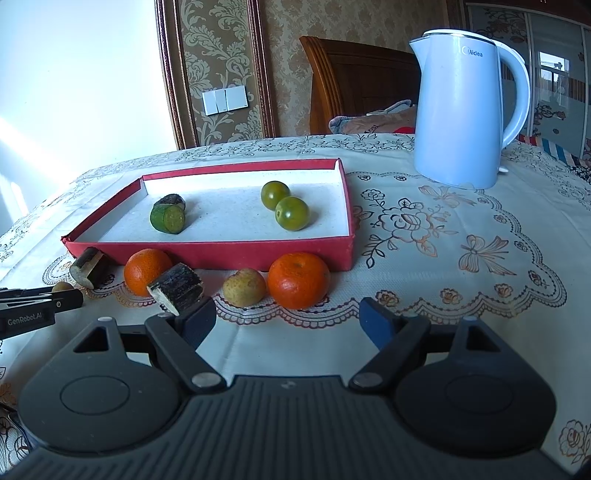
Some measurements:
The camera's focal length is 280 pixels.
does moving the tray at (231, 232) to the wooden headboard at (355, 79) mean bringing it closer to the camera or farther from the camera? farther
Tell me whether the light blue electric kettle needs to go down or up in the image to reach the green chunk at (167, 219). down
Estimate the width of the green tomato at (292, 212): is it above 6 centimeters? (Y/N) N
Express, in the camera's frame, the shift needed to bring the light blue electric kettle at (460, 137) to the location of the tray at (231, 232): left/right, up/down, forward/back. left 30.3 centimeters, then down 13.4 centimeters, then back 2.7 centimeters
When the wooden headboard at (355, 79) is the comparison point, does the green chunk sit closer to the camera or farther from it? closer
